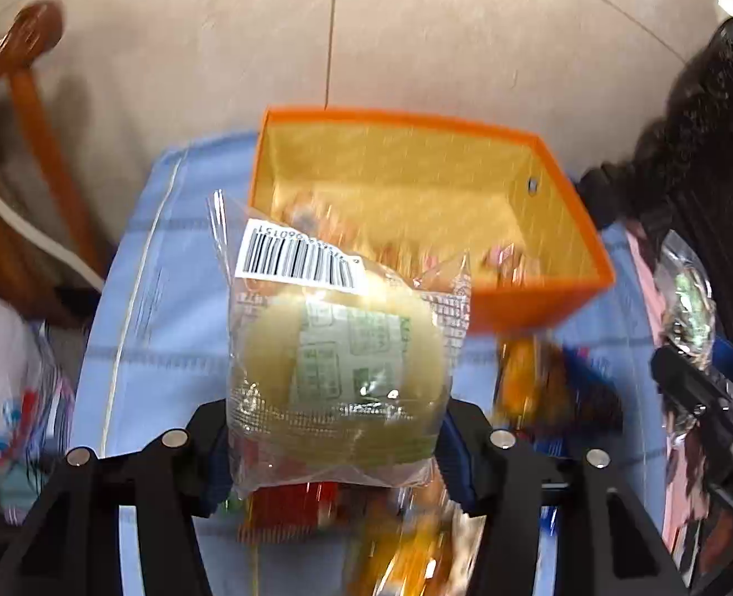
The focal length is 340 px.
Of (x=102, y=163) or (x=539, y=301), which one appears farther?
(x=102, y=163)

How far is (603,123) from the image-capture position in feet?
1.254

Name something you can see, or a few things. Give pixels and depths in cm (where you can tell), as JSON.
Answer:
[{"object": "wooden chair", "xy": [36, 122]}, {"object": "orange box", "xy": [535, 305], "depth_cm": 28.5}, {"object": "light blue cloth", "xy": [164, 323], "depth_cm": 30.2}, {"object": "clear-wrapped round pale pastry", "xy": [335, 361]}]

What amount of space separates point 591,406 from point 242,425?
34.2cm

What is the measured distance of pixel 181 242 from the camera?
13.66 inches

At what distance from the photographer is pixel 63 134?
33.5 cm

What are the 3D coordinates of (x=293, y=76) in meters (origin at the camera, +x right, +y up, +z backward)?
(-0.084, 0.269, -0.345)

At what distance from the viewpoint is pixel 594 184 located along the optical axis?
1.286ft

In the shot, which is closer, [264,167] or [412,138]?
[264,167]

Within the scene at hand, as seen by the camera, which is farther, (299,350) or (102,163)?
(102,163)

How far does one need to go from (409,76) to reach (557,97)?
214mm

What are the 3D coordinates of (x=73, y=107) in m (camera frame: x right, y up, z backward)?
(-0.426, 0.281, -0.302)

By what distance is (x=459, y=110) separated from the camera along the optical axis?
15.67 inches

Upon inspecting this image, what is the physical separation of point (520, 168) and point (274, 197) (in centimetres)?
33.0

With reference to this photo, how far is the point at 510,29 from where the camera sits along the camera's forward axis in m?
0.283

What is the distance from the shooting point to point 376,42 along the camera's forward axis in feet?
1.021

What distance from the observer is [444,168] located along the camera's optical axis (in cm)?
41.2

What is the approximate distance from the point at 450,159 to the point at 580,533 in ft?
1.375
